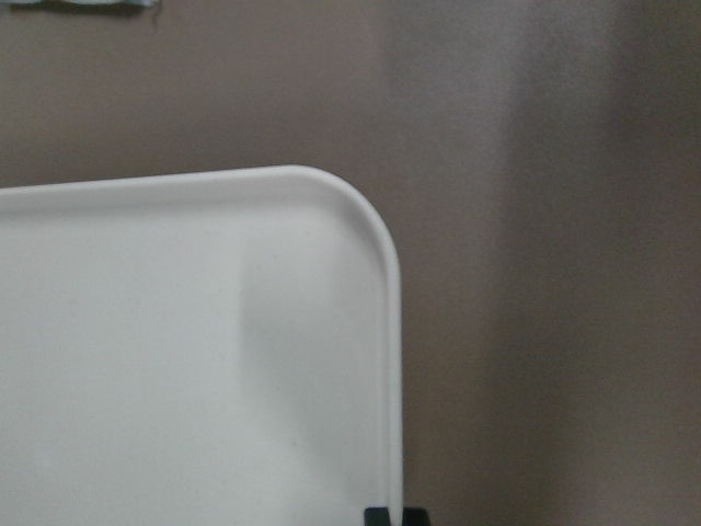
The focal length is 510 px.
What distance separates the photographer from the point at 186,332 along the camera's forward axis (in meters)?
0.205

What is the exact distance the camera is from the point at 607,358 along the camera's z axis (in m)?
0.208

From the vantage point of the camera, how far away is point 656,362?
20.4 cm

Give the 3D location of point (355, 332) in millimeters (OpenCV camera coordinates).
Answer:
(1, 27, 190)

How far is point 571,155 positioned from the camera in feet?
0.698

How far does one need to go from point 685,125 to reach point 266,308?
183 millimetres

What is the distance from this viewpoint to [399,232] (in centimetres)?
22.9

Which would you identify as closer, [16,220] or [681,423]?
[681,423]

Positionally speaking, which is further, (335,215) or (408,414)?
(408,414)

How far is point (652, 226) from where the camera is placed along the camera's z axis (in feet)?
0.674

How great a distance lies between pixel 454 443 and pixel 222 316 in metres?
0.113

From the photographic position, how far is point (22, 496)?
0.215 metres

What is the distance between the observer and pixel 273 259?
0.200 metres

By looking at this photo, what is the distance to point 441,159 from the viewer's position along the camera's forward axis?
0.225 metres

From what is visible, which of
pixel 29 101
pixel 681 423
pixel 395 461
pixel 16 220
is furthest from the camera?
pixel 29 101

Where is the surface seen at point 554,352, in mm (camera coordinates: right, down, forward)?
(85, 38, 212)

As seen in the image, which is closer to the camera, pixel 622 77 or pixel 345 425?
pixel 345 425

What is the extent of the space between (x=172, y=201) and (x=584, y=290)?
0.175 metres

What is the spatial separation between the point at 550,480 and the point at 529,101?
160 mm

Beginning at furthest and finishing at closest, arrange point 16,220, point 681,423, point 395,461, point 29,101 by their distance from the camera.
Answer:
point 29,101
point 16,220
point 681,423
point 395,461

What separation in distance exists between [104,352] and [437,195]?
6.18 inches

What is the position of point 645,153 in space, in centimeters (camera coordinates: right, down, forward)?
(12.0, -4.4, 20.6)

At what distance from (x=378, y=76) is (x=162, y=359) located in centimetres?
15.6
